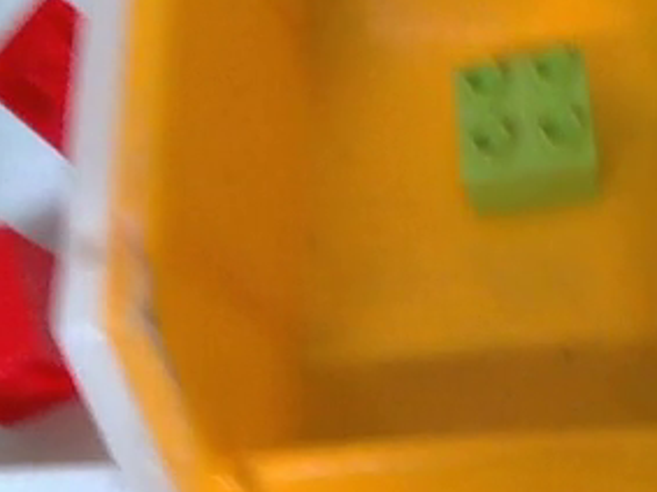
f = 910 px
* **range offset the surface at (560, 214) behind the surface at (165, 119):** 47mm
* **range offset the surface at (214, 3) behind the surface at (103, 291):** 37mm
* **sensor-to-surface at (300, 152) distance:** 247mm
